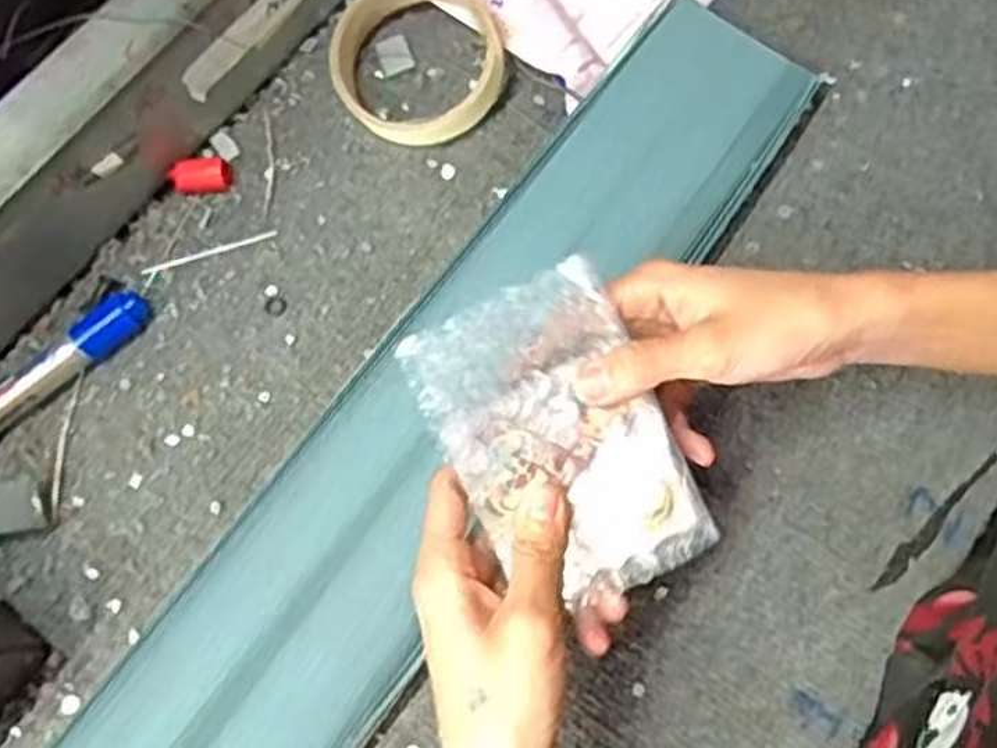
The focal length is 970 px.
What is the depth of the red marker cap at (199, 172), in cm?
49.2
